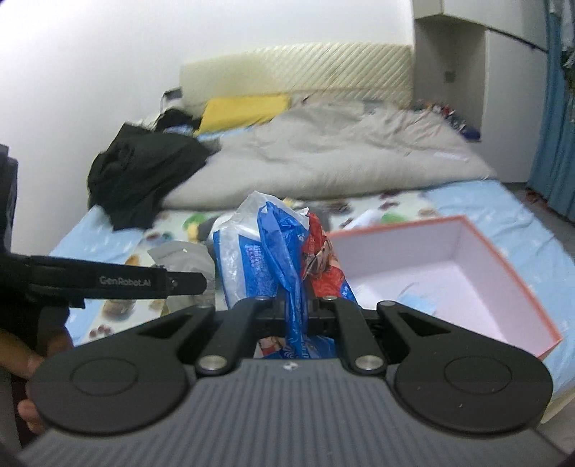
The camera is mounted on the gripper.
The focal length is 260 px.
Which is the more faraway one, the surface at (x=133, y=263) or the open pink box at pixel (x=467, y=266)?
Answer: The surface at (x=133, y=263).
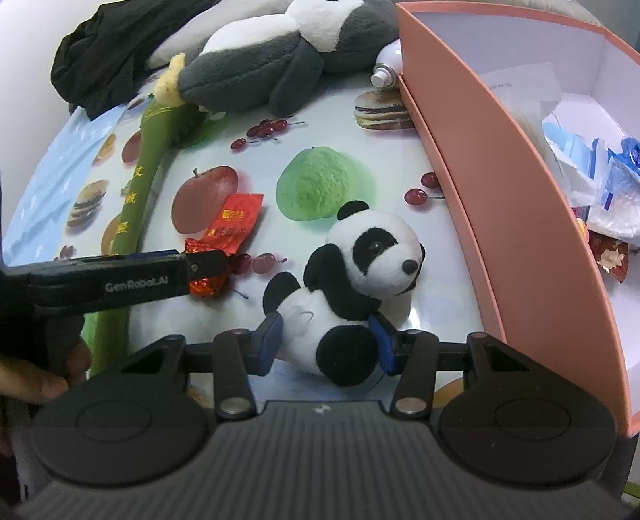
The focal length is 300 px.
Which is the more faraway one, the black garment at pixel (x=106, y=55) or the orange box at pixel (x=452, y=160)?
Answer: The black garment.
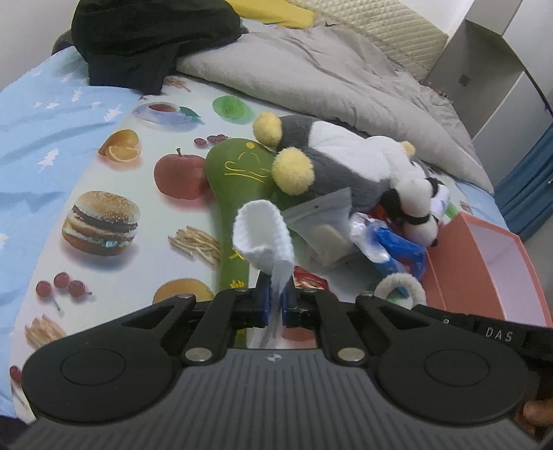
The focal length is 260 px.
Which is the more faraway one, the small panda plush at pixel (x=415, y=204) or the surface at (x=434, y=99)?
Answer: The surface at (x=434, y=99).
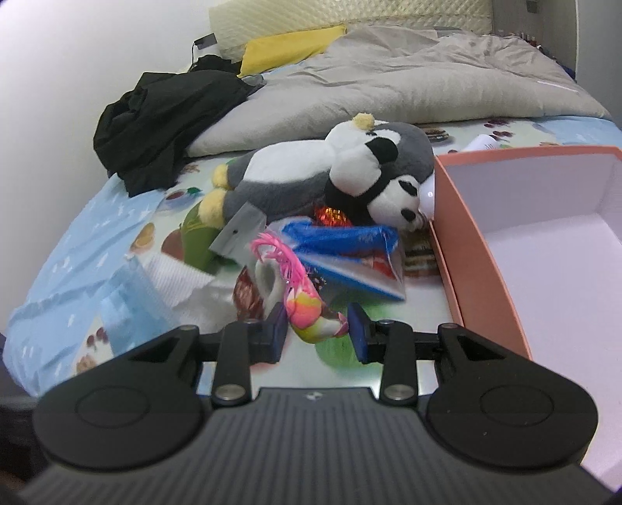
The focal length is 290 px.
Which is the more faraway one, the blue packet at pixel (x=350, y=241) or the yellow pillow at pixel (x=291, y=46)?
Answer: The yellow pillow.
